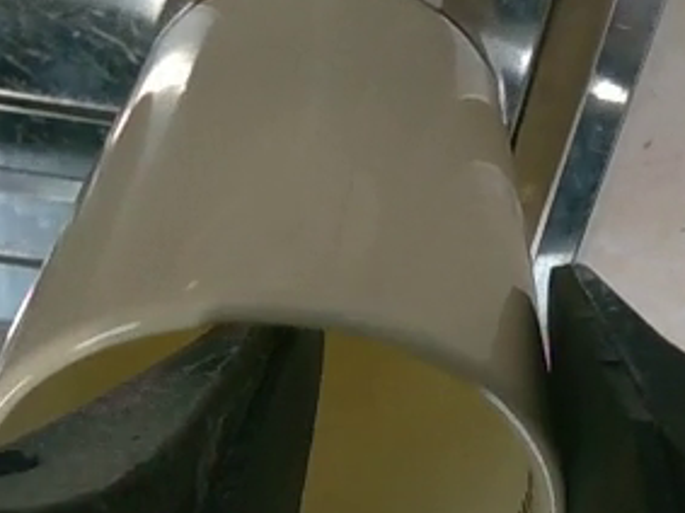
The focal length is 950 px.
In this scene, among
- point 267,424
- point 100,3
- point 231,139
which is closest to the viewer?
point 267,424

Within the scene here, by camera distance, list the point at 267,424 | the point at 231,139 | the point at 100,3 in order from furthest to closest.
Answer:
the point at 100,3 → the point at 231,139 → the point at 267,424

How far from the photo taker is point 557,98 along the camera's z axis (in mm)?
192

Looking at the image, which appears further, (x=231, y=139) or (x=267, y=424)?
(x=231, y=139)

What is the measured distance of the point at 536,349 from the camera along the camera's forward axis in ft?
0.424

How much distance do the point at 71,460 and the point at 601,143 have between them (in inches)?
5.61

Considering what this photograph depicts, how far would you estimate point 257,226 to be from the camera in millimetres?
120

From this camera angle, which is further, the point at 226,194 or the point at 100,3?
the point at 100,3

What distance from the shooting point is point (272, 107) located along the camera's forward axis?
141 mm

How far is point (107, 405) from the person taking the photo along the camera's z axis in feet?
0.311

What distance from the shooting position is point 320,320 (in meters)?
0.111

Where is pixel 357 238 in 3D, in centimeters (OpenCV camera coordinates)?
(0.2, -0.2, 12.0)

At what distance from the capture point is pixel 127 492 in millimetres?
69

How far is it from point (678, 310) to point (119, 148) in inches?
5.86

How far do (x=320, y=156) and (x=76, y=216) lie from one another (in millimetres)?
39

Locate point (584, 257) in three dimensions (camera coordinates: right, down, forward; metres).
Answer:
(0.058, 0.000, 0.226)

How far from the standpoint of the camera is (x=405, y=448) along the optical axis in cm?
17.1

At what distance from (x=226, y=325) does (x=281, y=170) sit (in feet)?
0.080

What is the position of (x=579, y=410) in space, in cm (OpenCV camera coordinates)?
(3.0, 1.9, 11.8)

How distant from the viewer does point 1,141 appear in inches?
8.38

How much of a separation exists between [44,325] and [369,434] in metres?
0.072

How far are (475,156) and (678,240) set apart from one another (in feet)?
0.308
